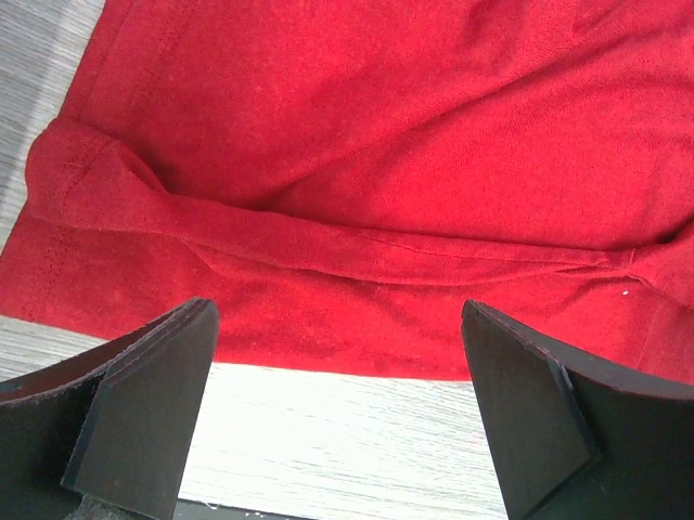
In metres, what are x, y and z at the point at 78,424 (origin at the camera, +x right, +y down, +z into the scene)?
(-0.047, 0.028, 0.073)

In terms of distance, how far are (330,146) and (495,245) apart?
0.127 m

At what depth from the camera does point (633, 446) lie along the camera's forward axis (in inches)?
2.49

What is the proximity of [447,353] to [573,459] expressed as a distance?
21.3 centimetres

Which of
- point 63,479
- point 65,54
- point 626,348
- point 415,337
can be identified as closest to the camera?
point 63,479

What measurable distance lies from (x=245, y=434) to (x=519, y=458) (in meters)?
0.205

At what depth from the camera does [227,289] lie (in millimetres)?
241

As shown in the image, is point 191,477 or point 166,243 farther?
point 191,477

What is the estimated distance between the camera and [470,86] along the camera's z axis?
25.3 centimetres

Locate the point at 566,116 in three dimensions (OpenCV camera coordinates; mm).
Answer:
(144, -96, 279)

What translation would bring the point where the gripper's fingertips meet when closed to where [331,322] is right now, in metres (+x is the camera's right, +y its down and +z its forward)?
(-0.007, 0.019, 0.113)

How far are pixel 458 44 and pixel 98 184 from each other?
0.208 metres

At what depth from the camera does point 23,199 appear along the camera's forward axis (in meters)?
0.208

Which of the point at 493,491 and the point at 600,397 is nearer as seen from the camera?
the point at 600,397

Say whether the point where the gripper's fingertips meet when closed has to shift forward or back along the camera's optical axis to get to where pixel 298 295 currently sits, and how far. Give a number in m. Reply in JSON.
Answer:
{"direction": "forward", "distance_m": 0.103}

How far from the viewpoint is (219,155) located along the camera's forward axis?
8.92 inches

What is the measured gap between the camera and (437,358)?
0.948 feet

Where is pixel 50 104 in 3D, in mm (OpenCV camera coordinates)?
(-143, -76, 203)

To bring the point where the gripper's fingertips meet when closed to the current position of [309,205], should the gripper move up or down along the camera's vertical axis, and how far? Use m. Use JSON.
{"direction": "up", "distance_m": 0.051}

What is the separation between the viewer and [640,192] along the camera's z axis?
12.13 inches

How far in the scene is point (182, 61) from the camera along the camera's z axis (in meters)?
0.213

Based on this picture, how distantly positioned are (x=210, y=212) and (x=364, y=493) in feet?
0.747

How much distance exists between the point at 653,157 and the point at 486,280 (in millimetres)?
159

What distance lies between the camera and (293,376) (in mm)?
268

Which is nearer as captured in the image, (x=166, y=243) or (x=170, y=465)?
(x=170, y=465)

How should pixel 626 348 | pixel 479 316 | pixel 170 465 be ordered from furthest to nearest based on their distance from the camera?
pixel 626 348 > pixel 479 316 > pixel 170 465

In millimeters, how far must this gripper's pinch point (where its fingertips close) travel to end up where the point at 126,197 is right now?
104
